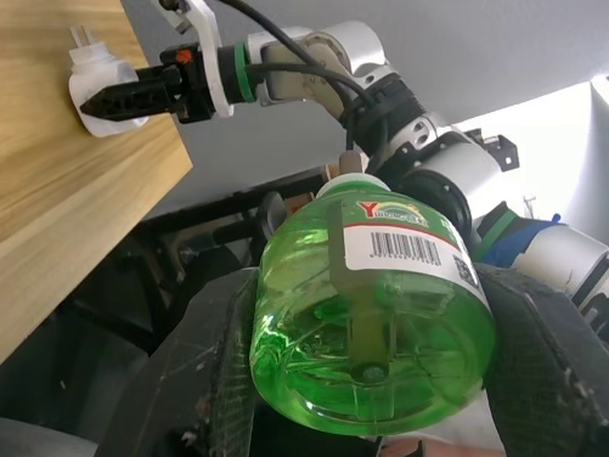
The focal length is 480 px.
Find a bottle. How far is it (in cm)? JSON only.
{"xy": [376, 334], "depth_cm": 7.6}
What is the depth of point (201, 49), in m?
0.378
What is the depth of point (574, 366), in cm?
6.2
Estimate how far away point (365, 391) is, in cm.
8.6
